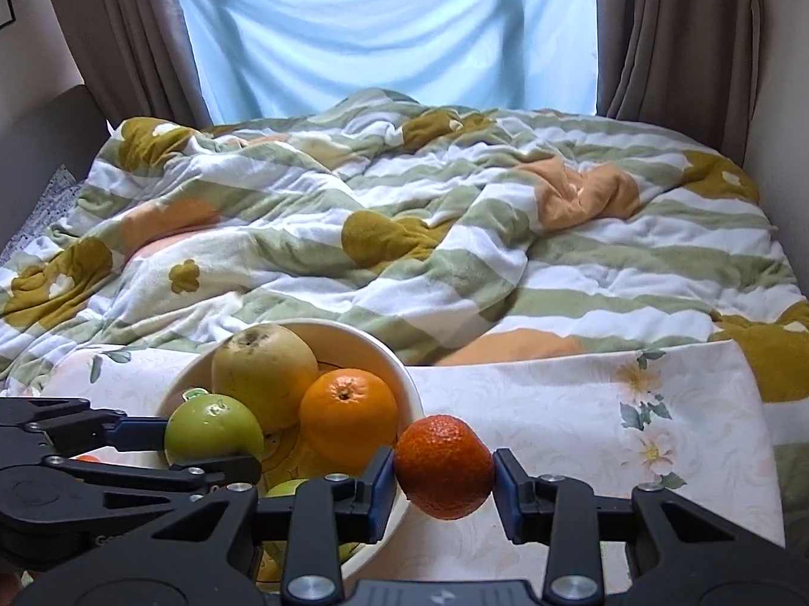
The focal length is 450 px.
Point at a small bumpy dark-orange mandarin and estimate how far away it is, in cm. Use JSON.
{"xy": [444, 466], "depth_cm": 12.2}
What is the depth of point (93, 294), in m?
0.763
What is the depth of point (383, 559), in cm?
23.1
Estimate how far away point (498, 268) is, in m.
0.602
